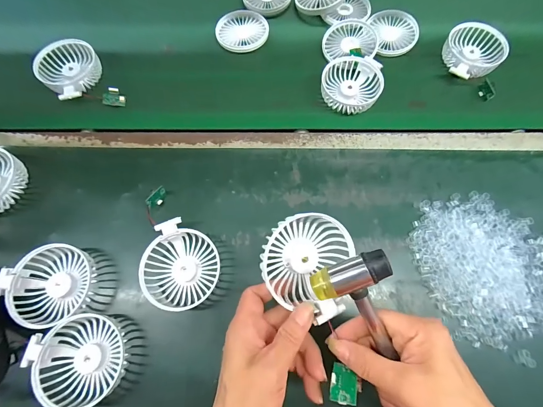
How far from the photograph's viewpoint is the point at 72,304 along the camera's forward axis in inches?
13.42

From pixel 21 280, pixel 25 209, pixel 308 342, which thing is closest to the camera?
pixel 308 342

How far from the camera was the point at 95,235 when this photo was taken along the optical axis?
37.2cm

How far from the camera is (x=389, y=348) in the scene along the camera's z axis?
0.232m

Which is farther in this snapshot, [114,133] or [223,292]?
[114,133]

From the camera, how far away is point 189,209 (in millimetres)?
380

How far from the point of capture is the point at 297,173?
393 mm

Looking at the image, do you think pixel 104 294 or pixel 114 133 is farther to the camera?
pixel 114 133

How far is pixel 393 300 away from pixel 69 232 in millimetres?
409

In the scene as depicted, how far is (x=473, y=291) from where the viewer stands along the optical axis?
1.082ft

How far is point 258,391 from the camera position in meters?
0.207

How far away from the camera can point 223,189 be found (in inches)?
15.29

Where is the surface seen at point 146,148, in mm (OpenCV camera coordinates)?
(-178, -78, 412)

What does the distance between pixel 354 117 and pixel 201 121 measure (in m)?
0.241

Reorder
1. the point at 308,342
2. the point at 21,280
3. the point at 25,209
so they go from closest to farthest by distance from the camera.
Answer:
the point at 308,342, the point at 21,280, the point at 25,209

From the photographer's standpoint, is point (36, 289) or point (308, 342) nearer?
point (308, 342)

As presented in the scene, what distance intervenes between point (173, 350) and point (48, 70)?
17.59 inches

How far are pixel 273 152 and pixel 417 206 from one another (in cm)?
20.4

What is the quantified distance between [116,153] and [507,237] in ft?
1.730

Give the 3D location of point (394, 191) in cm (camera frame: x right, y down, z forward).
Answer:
(16.5, -1.6, 38.5)

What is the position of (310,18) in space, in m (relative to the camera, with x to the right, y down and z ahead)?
(0.068, -0.327, 0.505)

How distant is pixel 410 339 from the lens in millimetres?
219

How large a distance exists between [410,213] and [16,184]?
511mm
